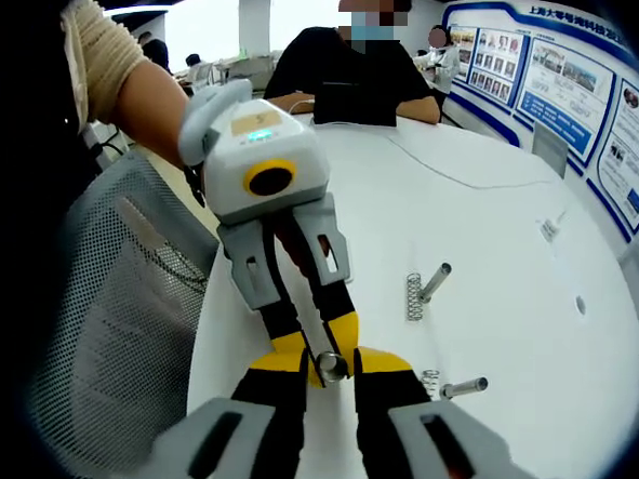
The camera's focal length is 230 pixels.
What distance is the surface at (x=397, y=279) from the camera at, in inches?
about 9.4in
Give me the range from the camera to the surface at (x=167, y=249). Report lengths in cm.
about 22.8cm
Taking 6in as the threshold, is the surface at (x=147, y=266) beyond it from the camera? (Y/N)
Y
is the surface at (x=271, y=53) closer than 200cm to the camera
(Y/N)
N
